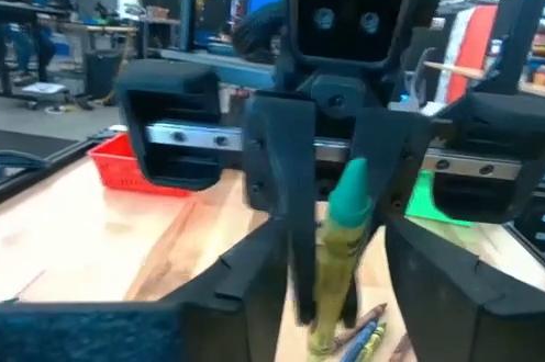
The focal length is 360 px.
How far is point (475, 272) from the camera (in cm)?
6.9
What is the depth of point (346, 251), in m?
0.109
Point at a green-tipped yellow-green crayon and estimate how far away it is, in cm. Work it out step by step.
Position in the image: (341, 232)
Edge pixels: (316, 251), (357, 262)
Size in the image = sqrt((357 - 316)**2 + (262 - 251)**2) = 42 px
Real size ~ 1.3 cm
Distance = focal length * real size / size in the image = 360 * 1.3 / 42 = 11.1 cm
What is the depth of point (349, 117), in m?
0.156
